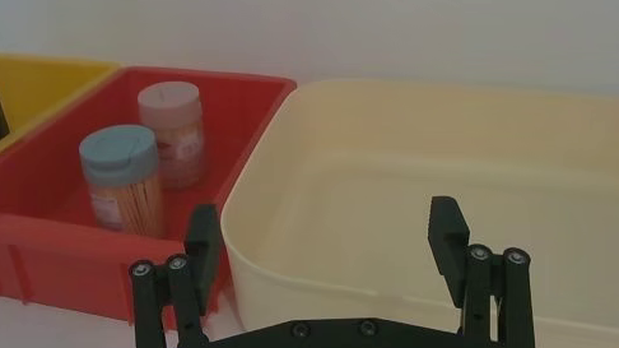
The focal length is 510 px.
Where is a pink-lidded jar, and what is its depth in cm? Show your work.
Pixel: (168, 105)
Opposite edges: (167, 82), (180, 188)
Size in the image = √((180 - 167)² + (188 - 82)²) = 107 px
Real size ≈ 9.0 cm
Depth = focal length × real size / size in the image = 510 × 9.0 / 107 = 42.9 cm
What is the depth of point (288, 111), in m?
0.41
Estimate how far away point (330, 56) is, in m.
0.54
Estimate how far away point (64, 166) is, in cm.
40.8
